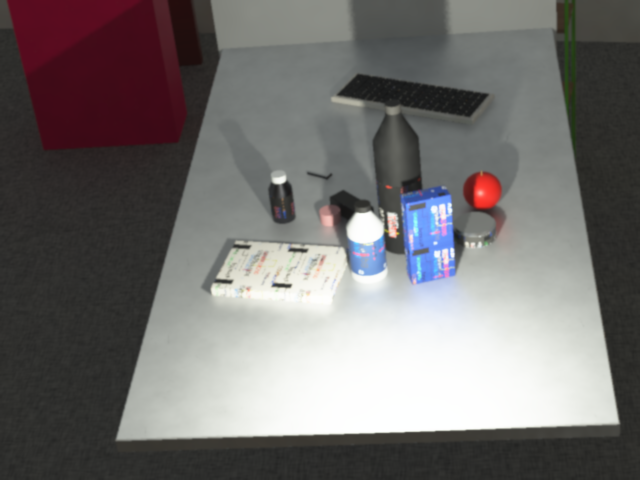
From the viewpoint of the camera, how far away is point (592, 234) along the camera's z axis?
13.146ft

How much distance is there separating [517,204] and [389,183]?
333 millimetres

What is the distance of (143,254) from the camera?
13.648 ft

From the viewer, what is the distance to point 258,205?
290.6 cm

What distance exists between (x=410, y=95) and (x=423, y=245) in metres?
0.724

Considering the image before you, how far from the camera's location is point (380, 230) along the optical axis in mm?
2587

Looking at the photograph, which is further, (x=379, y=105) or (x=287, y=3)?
(x=287, y=3)

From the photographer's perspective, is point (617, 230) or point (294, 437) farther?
point (617, 230)

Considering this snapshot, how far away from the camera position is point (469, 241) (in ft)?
8.800

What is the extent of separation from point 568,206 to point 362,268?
467 mm

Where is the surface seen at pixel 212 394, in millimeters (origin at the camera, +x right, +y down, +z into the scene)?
(-187, 269, 2408)

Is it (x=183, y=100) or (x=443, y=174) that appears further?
(x=183, y=100)

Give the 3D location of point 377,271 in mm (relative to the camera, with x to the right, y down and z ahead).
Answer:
(109, 60, 2625)

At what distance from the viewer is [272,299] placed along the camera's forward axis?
2622 mm

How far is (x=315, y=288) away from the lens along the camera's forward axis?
2.607m

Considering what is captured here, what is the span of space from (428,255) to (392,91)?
74.6 cm

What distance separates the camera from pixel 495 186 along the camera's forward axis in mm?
2766
